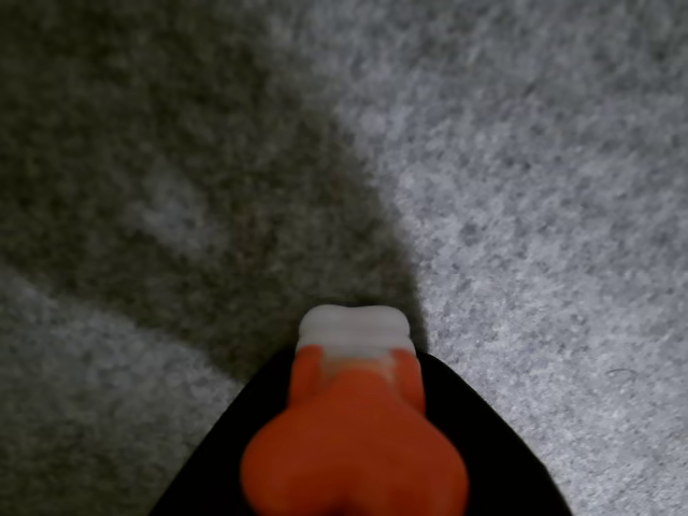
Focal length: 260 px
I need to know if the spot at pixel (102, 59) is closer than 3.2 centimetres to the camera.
no
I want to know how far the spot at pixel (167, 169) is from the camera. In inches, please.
3.2 inches
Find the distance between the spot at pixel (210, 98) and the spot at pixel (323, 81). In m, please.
0.033 metres
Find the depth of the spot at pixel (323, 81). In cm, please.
7.5 centimetres
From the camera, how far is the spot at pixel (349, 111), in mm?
78 millimetres
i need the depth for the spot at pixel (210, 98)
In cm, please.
7.6 centimetres
